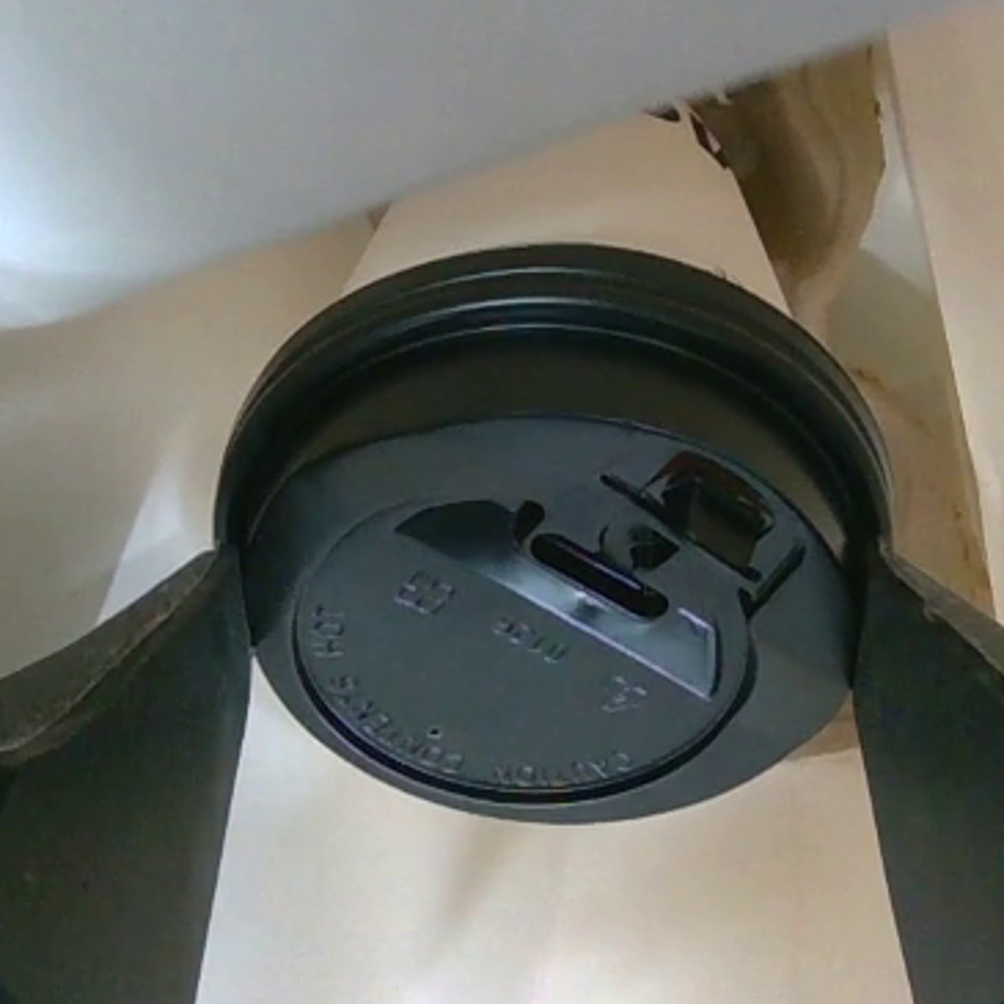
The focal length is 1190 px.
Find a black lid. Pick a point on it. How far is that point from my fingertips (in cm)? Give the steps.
Where the fingertips would meet: at (553, 570), depth ≈ 15.0 cm
Black lid: at (551, 502), depth ≈ 12.9 cm
Ahead = object depth − fingertip depth = 12.9 − 15.0 = -2.1 cm
Right of the fingertips ≈ 0.0 cm
Down from the fingertips ≈ -1.0 cm
Total distance = √(ahead² + right² + down²) = √((-2.1)² + 0.0² + (-1.0)²) = 2.3 cm
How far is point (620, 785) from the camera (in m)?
0.153
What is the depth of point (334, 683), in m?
0.143
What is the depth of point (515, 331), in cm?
12.8
